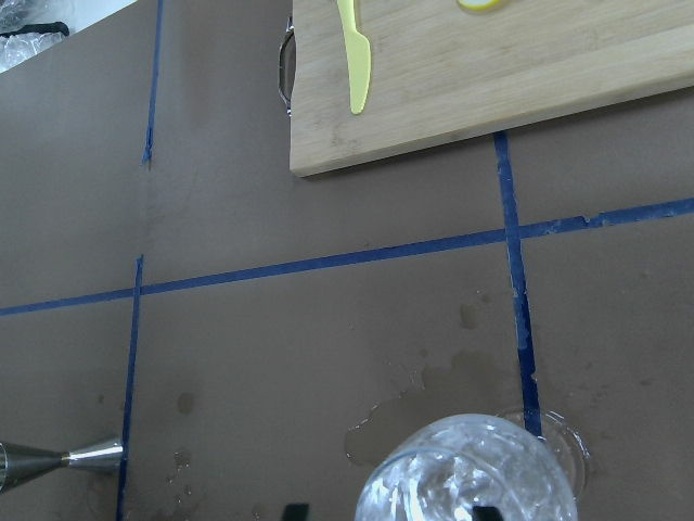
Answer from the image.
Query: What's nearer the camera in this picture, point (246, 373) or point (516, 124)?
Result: Point (516, 124) is nearer.
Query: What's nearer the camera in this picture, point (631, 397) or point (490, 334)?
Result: Point (631, 397) is nearer.
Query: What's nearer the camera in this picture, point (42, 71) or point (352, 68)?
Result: Point (352, 68) is nearer.
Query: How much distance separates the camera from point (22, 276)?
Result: Point (22, 276) sits about 66.6 centimeters away.
